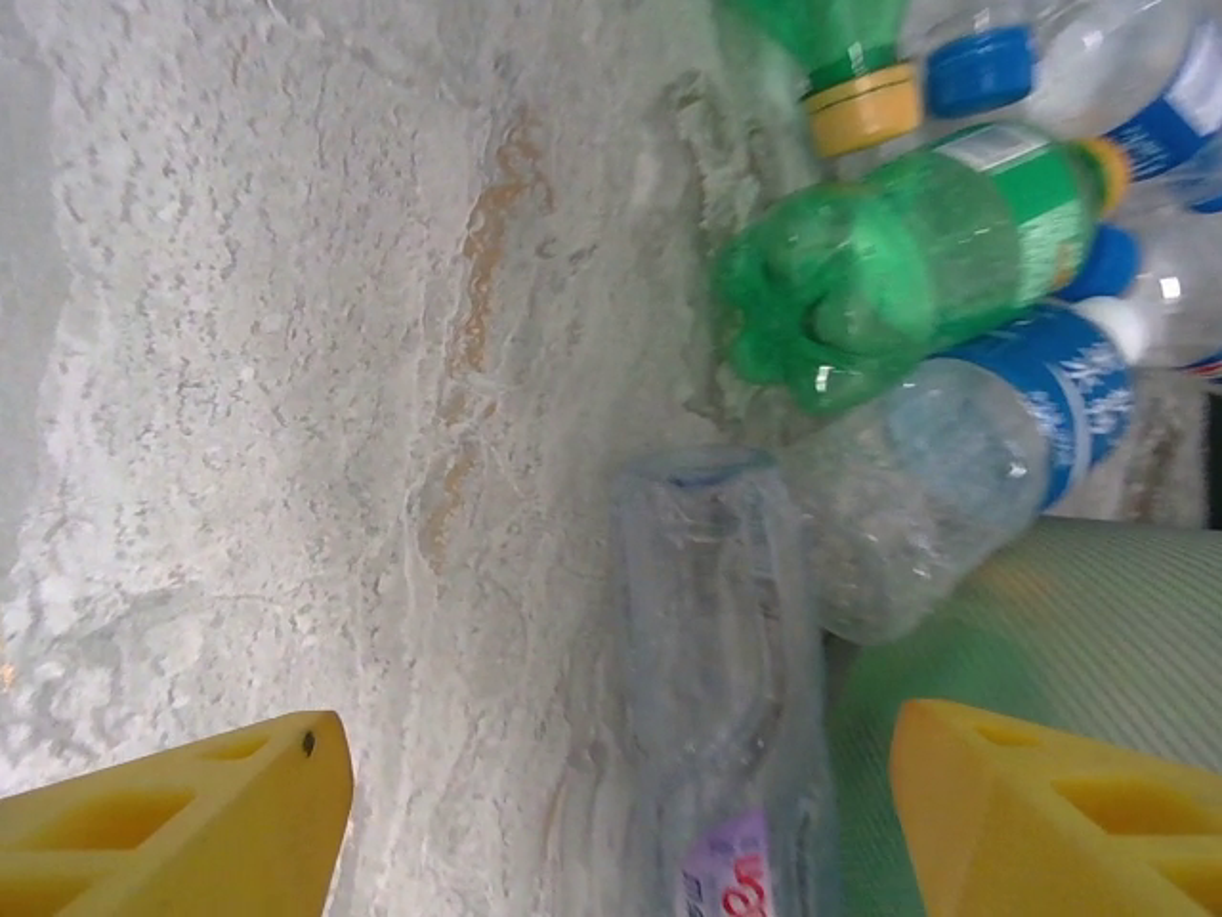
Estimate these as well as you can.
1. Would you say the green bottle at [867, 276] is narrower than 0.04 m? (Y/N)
N.
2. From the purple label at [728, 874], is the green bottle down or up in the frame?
Up.
